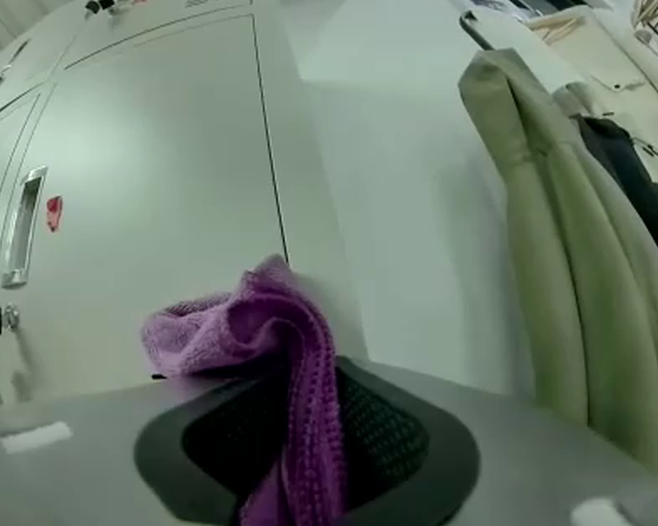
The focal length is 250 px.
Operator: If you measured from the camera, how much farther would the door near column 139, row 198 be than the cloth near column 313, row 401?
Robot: 4.7 centimetres
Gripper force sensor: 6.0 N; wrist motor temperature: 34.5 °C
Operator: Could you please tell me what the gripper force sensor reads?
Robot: The gripper force sensor reads 6.0 N.
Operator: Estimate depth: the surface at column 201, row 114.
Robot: 15.5 centimetres
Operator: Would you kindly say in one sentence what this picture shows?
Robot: It shows a purple cloth close to the camera, with a pale cabinet behind it and light green fabric hanging on the right.
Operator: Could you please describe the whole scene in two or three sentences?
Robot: A purple textured cloth hangs in front of the camera, over a dark, rounded piece with a mesh-like surface. Behind it is a pale cabinet with a recessed metal handle and a small red mark, next to a plain light wall. On the right, light green fabric hangs down, with some cream and dark items above it.
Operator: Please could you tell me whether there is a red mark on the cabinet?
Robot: Yes, there is.
